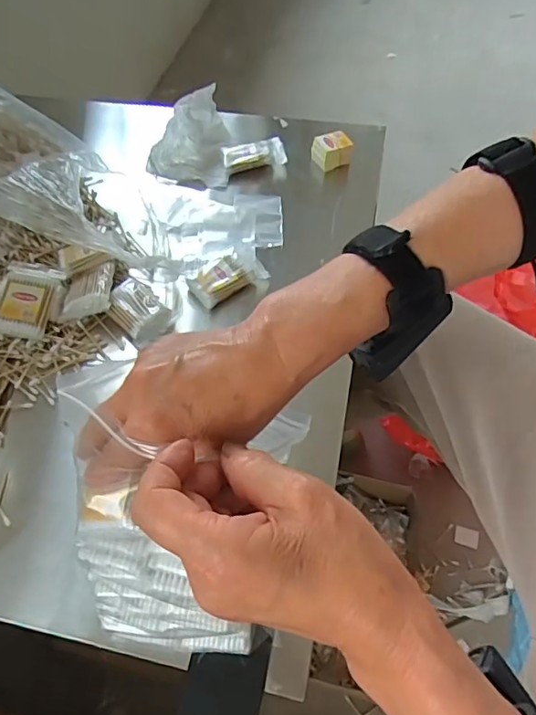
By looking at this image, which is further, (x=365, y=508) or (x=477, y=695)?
(x=365, y=508)

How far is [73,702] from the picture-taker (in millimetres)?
798

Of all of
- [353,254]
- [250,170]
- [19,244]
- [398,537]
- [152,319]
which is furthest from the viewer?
[398,537]

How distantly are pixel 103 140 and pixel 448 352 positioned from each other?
2.270 ft

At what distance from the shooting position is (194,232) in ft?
2.288

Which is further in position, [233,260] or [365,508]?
[365,508]

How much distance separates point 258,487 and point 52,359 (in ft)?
1.351

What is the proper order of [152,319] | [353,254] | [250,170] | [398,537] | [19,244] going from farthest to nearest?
1. [398,537]
2. [250,170]
3. [19,244]
4. [152,319]
5. [353,254]

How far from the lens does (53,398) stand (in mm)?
557

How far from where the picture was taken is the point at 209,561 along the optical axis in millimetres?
216

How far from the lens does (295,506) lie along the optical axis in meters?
0.235

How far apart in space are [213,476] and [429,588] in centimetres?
74.7

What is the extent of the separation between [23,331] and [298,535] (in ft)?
1.518

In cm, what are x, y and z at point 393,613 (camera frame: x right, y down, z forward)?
(5.1, 10.6, 22.1)

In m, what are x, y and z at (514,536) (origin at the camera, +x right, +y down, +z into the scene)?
(0.202, 0.148, 0.443)

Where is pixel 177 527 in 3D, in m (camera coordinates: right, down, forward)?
(-0.039, 0.073, 0.225)

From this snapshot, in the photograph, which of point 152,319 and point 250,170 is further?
point 250,170

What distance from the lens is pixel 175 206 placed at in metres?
0.739

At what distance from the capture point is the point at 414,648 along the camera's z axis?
21.9 centimetres

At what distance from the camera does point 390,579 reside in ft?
0.744

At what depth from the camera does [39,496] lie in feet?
1.641

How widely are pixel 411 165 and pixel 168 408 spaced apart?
1718 millimetres

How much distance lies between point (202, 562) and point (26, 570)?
325 mm
